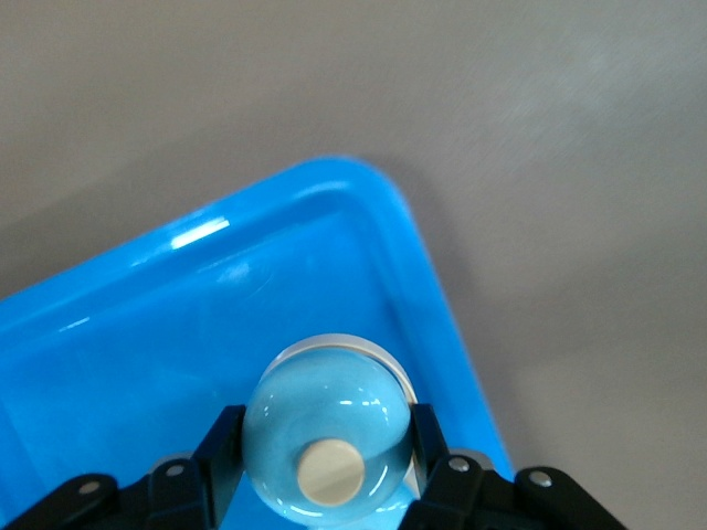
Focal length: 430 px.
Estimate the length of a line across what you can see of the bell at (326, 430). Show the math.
Actual span ≈ 5.2 cm
Edge pixels: (243, 427), (410, 434)
Span in pixels = √((410 − 243)² + (434 − 427)²) = 167 px
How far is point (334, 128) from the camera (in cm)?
21.2
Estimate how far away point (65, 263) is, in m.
0.24
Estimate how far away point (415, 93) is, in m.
0.20
